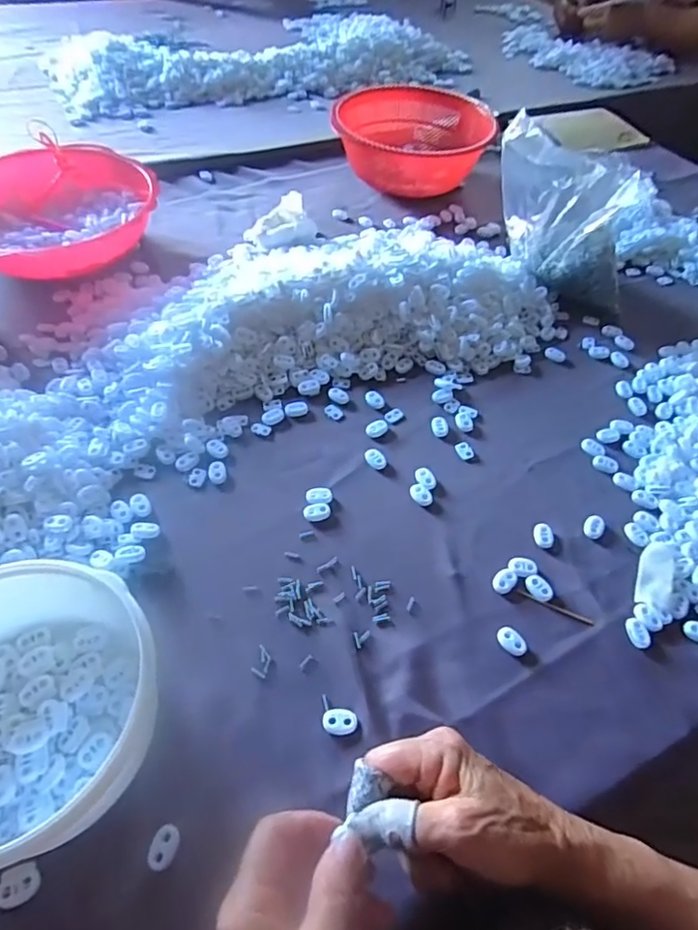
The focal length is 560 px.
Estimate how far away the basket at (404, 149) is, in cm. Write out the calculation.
Opposite edges: (332, 127), (497, 127)
Actual span ≈ 25.2 cm
Apparent span = 497 - 332 = 165 px
Distance = focal length * actual span / apparent span = 560 * 25.2 / 165 = 85.5 cm
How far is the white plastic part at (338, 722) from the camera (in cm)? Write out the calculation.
Opposite edges: (322, 722), (358, 722)
Actual span ≈ 2.5 cm
Apparent span = 358 - 322 = 36 px
Distance = focal length * actual span / apparent span = 560 * 2.5 / 36 = 38.9 cm
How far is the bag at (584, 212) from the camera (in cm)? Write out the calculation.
Opposite edges: (522, 110), (614, 314)
Actual span ≈ 25.6 cm
Apparent span = sqrt((614 - 522)^2 + (314 - 110)^2) = 224 px
Distance = focal length * actual span / apparent span = 560 * 25.6 / 224 = 64.0 cm
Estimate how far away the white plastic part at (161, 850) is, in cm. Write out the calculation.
Opposite edges: (173, 824), (154, 871)
Actual span ≈ 3.0 cm
Apparent span = sqrt((173 - 154)^2 + (871 - 824)^2) = 51 px
Distance = focal length * actual span / apparent span = 560 * 3.0 / 51 = 32.9 cm
